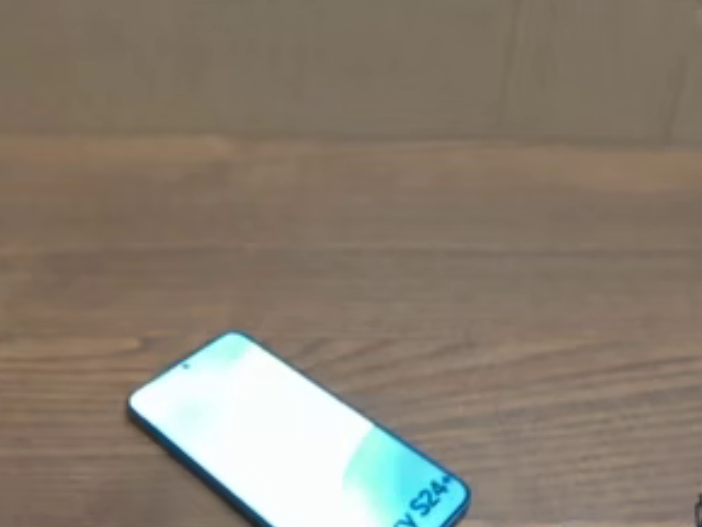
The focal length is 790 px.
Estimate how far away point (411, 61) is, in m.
0.625
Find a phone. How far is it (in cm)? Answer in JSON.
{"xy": [355, 503], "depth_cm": 33.5}
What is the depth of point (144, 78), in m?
0.623
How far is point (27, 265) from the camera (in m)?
0.481
